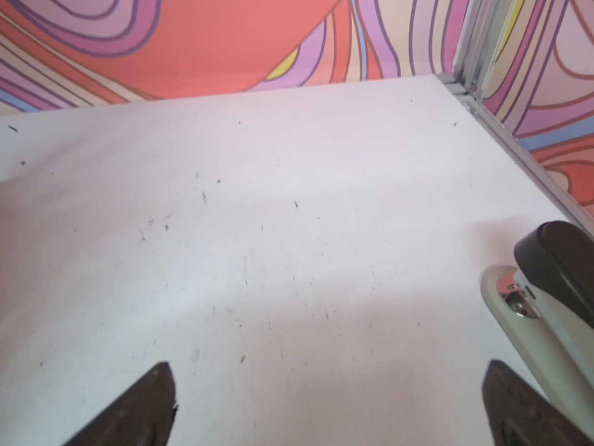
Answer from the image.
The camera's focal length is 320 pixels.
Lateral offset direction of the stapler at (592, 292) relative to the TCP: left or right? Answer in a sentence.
In the photo, the stapler at (592, 292) is found to the right of the gripper.

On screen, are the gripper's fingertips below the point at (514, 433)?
No.

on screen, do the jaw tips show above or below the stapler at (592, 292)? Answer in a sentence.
The jaw tips appear below the stapler at (592, 292) in the camera image.

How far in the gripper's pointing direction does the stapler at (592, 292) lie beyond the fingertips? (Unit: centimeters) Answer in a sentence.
In the gripper's forward direction, the gap from the tips to the stapler at (592, 292) measures 4.8 cm.

